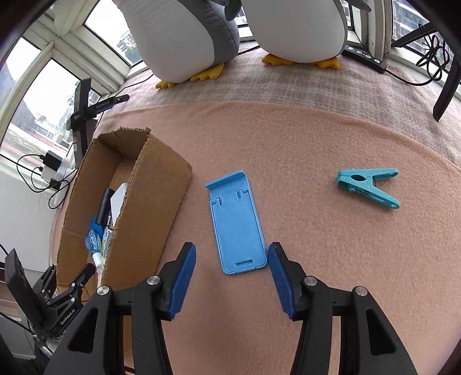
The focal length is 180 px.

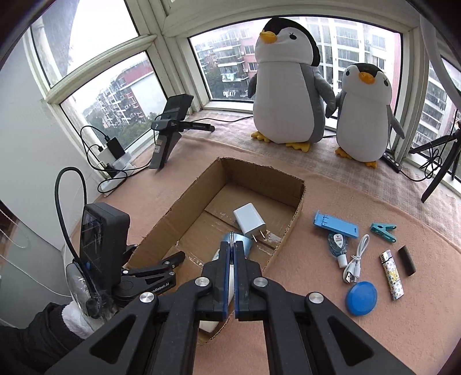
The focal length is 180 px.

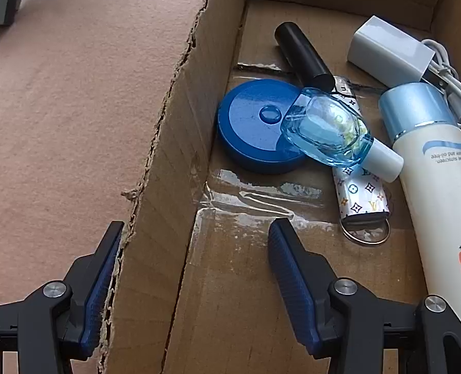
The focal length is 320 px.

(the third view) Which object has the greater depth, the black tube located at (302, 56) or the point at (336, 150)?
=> The black tube located at (302, 56)
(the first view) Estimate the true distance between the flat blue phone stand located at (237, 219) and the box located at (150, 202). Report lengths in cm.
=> Around 7 centimeters
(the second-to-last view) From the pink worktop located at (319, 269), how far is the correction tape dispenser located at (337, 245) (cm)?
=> Around 4 centimeters
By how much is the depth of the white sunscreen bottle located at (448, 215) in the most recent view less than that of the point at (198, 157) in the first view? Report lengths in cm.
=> 7 centimeters
